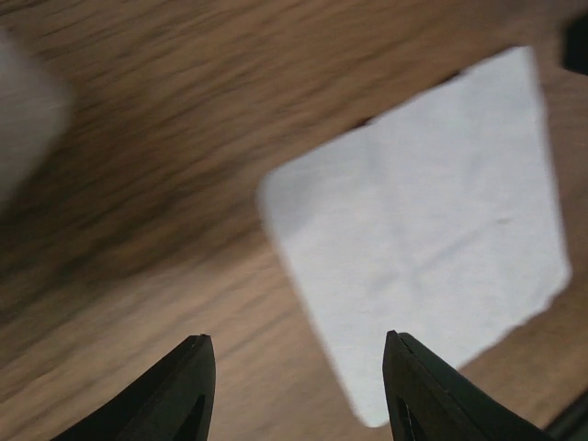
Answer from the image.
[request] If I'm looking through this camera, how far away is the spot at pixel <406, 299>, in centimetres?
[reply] Around 16.3 centimetres.
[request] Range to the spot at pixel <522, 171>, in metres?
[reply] Around 0.172 metres.
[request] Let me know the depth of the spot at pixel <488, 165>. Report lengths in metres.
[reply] Around 0.164 metres.
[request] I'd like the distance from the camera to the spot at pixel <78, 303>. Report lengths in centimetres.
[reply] Around 11.5 centimetres.
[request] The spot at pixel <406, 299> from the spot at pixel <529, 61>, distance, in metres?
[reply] Around 0.121 metres.
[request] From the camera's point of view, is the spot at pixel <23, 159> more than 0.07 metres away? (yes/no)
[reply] Yes.
